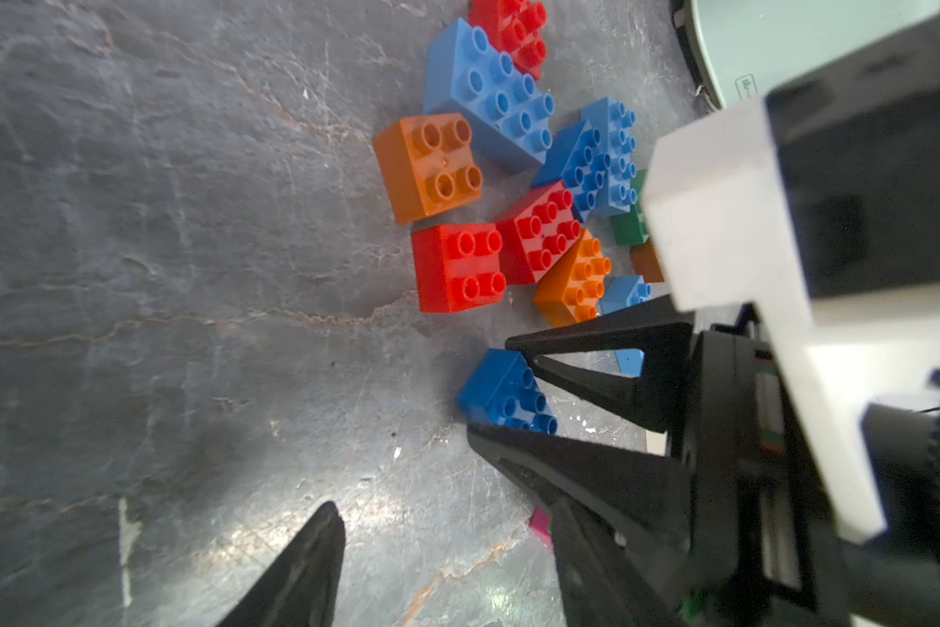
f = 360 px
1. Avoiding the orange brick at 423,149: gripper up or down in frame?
down
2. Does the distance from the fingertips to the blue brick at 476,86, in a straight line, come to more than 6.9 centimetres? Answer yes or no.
yes
